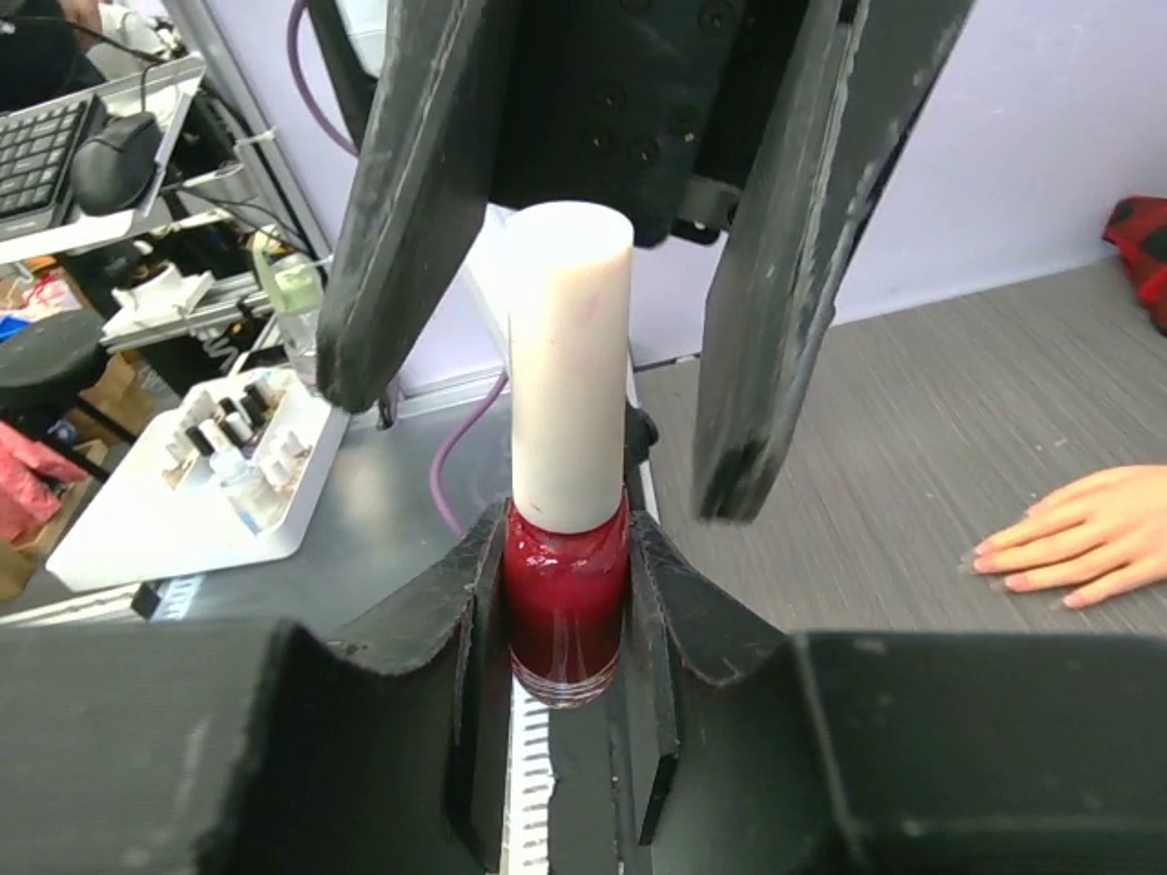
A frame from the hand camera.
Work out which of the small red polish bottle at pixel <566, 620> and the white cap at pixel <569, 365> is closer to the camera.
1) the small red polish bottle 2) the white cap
2) the white cap
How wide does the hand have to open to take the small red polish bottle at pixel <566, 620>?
1.5 cm
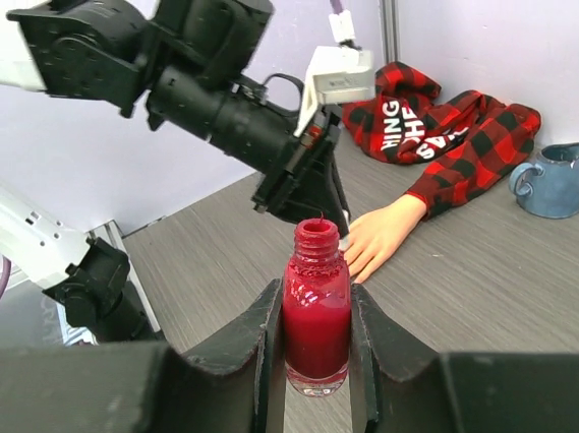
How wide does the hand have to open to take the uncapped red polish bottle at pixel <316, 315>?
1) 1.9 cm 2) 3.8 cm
1) 1.9 cm
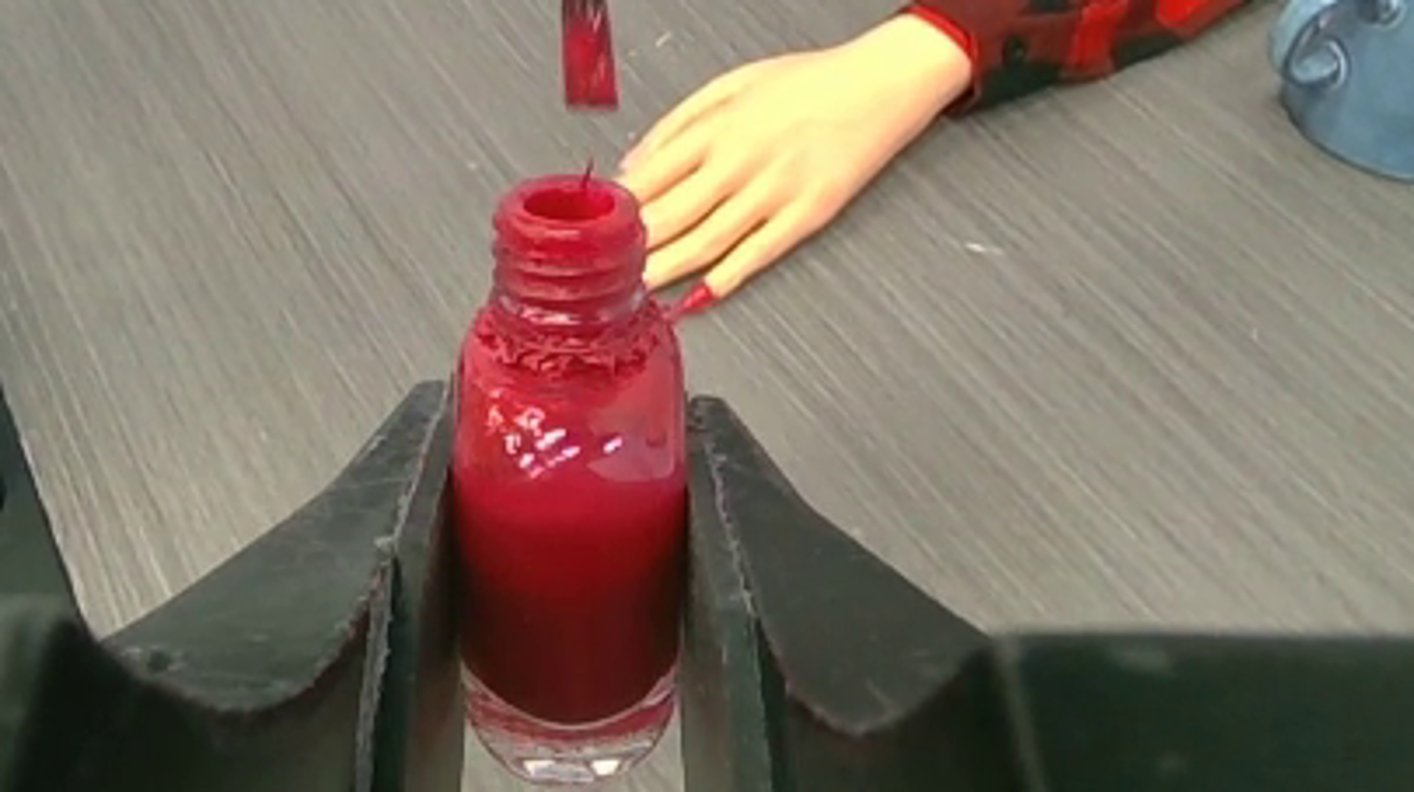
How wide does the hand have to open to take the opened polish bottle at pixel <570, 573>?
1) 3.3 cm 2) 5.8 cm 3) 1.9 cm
3) 1.9 cm
